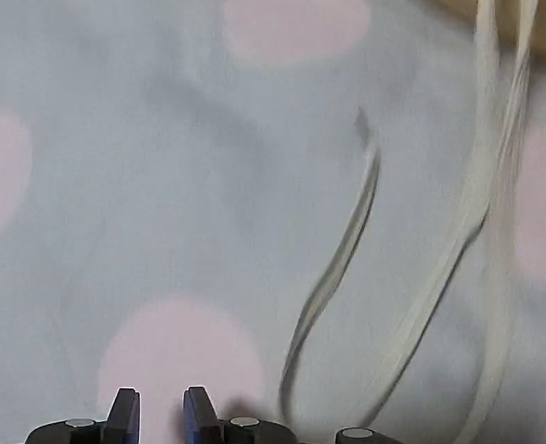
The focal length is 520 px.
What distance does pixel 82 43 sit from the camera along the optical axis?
0.837 feet

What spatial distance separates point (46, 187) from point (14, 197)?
19 millimetres

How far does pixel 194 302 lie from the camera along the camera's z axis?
0.671 ft

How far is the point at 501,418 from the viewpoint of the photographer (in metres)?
0.18

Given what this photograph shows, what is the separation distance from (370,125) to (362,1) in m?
0.07

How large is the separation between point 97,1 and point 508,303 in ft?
0.84

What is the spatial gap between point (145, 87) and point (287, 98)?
69 millimetres

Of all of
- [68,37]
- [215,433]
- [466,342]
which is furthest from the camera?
[68,37]

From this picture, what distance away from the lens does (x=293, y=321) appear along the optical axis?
19.8 cm

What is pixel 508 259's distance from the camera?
196 millimetres

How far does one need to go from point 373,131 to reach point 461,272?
0.07 meters

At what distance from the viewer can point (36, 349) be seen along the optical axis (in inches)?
8.09

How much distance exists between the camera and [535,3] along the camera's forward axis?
17.6 centimetres

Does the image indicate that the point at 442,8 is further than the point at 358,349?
Yes

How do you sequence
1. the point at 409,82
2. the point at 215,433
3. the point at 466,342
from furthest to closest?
the point at 409,82, the point at 466,342, the point at 215,433

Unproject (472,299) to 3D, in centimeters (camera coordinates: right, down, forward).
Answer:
(8.0, 2.8, 19.3)

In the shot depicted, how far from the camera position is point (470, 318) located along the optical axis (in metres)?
0.19

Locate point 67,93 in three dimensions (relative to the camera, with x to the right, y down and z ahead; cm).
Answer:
(-10.2, -6.8, 24.6)

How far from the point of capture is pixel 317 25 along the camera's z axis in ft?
0.78

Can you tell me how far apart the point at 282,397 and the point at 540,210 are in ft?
0.43

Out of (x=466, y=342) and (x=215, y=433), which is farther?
(x=466, y=342)

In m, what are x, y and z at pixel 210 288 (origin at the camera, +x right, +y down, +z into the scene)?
(-0.025, 0.026, 0.206)

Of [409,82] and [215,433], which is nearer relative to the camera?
[215,433]
